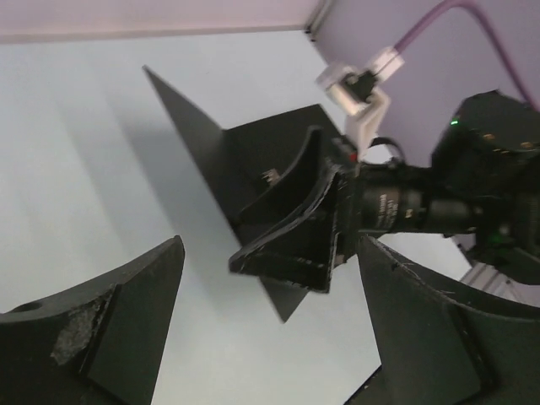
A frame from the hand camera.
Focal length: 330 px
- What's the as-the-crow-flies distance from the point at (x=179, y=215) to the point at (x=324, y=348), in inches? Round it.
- 11 inches
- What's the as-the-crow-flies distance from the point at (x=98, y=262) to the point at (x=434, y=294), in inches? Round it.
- 16 inches
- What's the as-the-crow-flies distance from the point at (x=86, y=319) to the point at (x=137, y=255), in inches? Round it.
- 15 inches
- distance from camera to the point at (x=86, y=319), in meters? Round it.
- 0.07 meters
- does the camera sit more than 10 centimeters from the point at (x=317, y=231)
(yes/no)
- yes
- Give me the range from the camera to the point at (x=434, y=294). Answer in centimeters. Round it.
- 8 centimeters
